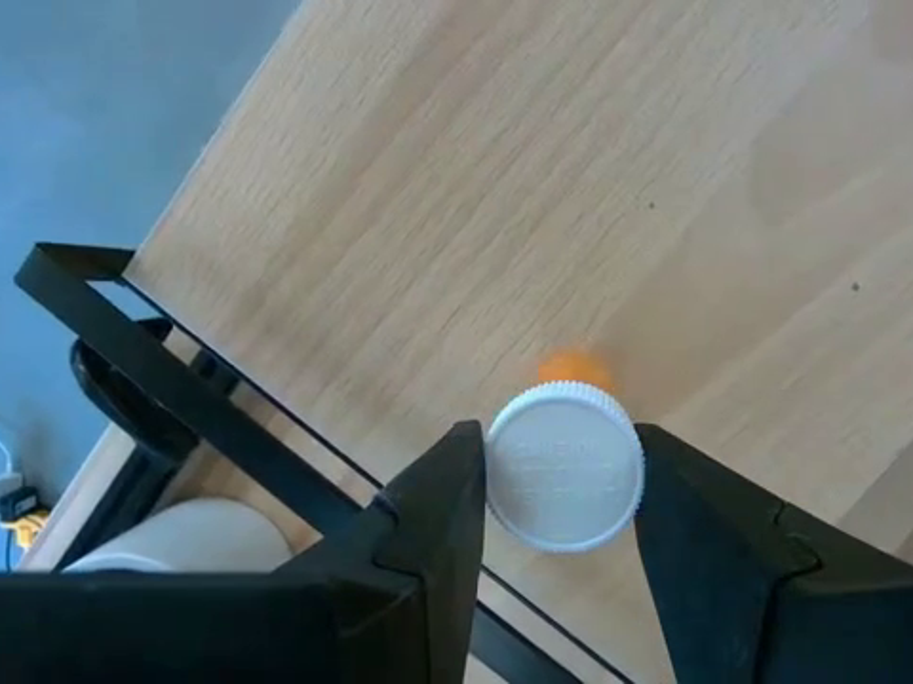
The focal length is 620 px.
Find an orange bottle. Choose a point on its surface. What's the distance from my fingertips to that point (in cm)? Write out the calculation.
Where the fingertips would meet: at (569, 455), depth ≈ 11.0 cm
Orange bottle: at (563, 456), depth ≈ 9.3 cm
Forward = object depth - fingertip depth = 9.3 - 11.0 = -1.7 cm
Right of the fingertips ≈ -0.2 cm
Down from the fingertips ≈ -0.3 cm
Distance = sqrt(forward^2 + right^2 + down^2) = sqrt((-1.7)^2 + (-0.2)^2 + (-0.3)^2) = 1.7 cm
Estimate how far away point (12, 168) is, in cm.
121.8
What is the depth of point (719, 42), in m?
0.152
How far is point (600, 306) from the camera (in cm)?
16.1
